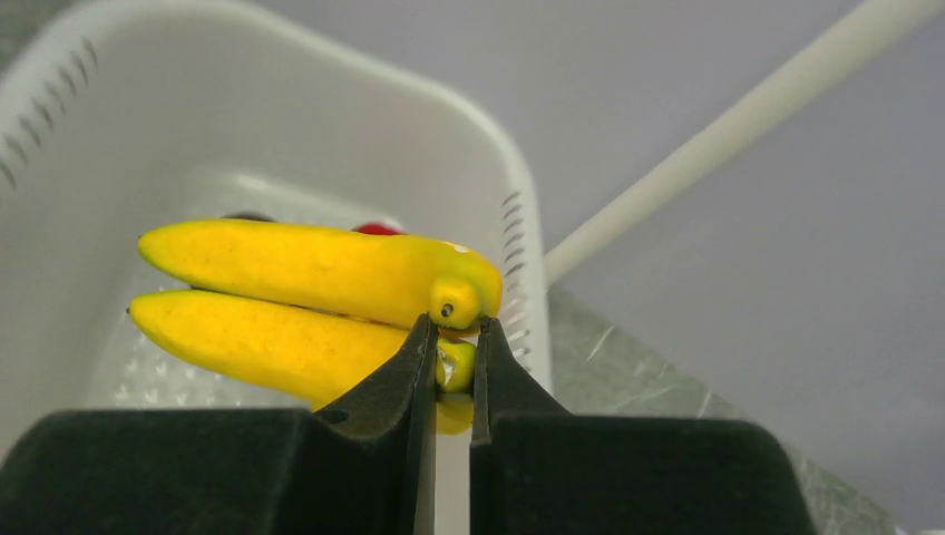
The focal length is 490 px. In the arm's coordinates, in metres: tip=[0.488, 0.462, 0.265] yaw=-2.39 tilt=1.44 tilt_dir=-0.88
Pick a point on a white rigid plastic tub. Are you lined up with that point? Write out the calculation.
White rigid plastic tub: pixel (334, 100)
Going straight down, the gripper lands at: (462, 326)
Offset right in the picture ≈ -0.052 m
Offset up in the picture ≈ 0.229 m
Picture right, in the arm's axes = (cos(yaw), sin(yaw)) = (cos(-2.39), sin(-2.39)) = (-0.731, -0.683)
Picture up, in the arm's axes = (-sin(yaw), cos(yaw)) = (0.683, -0.731)
Move = offset right × picture right + offset up × picture up = -0.052 × (-0.731, -0.683) + 0.229 × (0.683, -0.731) = (0.194, -0.132) m
Goal = tip + move = (0.488, 0.462) + (0.194, -0.132) = (0.682, 0.330) m
Length of the move = √(0.194² + (-0.132)²) = 0.235 m
Lined up (within 0.02 m)? 0.235 ≥ 0.02, so no
